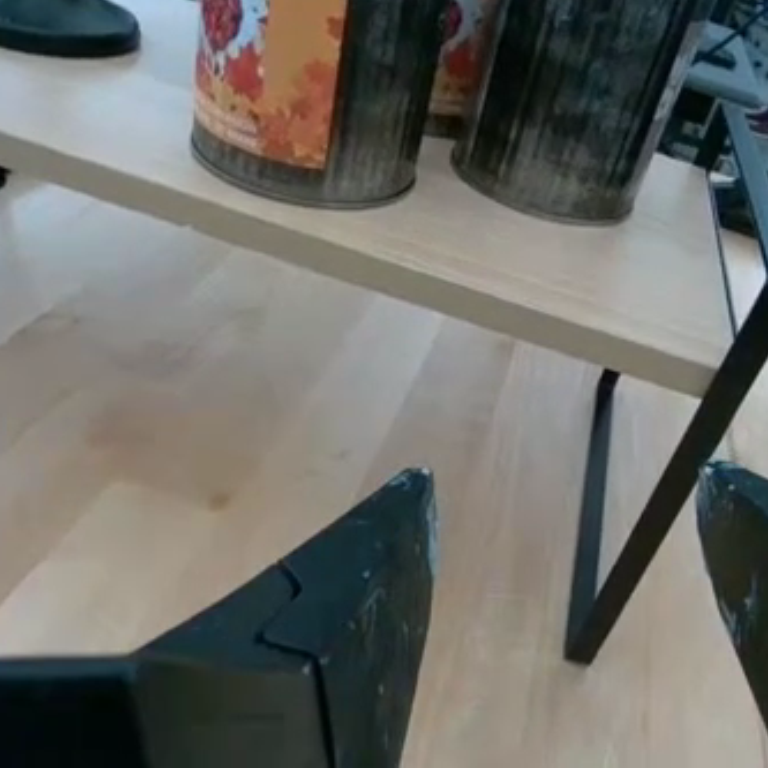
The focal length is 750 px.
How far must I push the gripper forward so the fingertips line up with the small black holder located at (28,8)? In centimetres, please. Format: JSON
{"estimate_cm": 20}
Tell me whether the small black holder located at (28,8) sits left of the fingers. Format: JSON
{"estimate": true}
